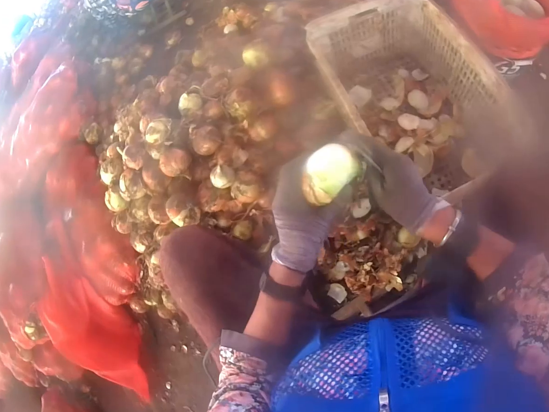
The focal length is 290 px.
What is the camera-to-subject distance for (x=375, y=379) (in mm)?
222

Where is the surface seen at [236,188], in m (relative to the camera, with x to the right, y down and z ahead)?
(-0.101, -0.044, 0.755)

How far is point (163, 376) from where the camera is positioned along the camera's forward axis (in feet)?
2.744

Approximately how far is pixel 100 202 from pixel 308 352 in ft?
2.796

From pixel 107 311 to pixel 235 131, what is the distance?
2.438ft

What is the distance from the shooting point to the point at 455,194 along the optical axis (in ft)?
1.444

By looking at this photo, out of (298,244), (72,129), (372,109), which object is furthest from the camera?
(72,129)

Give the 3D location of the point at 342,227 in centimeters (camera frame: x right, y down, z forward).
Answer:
(17.0, 5.6, 71.0)

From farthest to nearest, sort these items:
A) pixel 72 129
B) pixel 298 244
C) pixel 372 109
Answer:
pixel 72 129 → pixel 372 109 → pixel 298 244

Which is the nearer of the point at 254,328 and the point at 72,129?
the point at 254,328

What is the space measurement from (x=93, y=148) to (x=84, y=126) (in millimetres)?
118

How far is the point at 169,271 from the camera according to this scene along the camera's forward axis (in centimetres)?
42.1

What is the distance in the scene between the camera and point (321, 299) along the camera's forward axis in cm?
72.2

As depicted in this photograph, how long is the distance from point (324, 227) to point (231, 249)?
199mm

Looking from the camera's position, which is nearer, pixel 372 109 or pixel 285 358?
pixel 285 358

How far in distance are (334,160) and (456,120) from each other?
0.567 meters

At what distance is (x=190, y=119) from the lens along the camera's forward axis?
76.1 centimetres

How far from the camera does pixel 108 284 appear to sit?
0.815 metres

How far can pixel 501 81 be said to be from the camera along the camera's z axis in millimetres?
431

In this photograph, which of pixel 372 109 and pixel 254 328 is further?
pixel 372 109

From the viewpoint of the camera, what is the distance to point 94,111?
106.5 cm

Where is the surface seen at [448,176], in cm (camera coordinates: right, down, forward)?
(46.7, -7.0, 66.9)

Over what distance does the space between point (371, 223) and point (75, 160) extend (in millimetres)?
1126
